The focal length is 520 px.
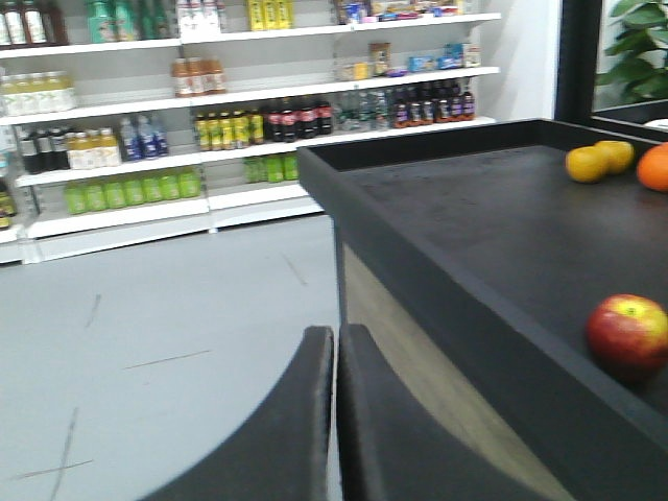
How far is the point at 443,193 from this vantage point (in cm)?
112.4

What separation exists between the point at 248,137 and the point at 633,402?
276.9 cm

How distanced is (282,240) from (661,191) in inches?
76.76

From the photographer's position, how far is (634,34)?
2.71 meters

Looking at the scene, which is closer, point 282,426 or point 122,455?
point 282,426

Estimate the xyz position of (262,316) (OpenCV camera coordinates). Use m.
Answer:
(-0.268, 0.322, 2.029)

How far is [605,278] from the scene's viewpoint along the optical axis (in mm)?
728

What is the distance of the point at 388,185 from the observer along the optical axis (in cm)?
120.0

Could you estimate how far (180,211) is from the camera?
2.86m

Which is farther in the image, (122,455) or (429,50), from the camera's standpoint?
(429,50)

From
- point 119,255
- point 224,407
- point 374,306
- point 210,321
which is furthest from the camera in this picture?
point 119,255

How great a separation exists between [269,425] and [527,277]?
73.2 cm

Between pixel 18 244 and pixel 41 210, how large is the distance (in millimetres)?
402

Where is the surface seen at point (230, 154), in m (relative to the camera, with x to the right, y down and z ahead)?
(-0.561, -0.448, 2.881)

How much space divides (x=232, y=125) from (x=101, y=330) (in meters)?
1.36

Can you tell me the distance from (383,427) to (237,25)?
3.17 metres

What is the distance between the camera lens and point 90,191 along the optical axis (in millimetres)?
2850

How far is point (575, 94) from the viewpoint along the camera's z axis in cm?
141.5

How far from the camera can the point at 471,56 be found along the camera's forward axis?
10.570 feet

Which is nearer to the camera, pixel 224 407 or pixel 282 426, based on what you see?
pixel 282 426

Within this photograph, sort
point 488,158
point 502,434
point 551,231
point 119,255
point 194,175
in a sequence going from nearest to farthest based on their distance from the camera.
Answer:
point 502,434 → point 551,231 → point 488,158 → point 119,255 → point 194,175

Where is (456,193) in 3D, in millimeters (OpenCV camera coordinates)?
(273, -90, 1119)

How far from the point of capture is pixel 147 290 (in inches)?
91.38
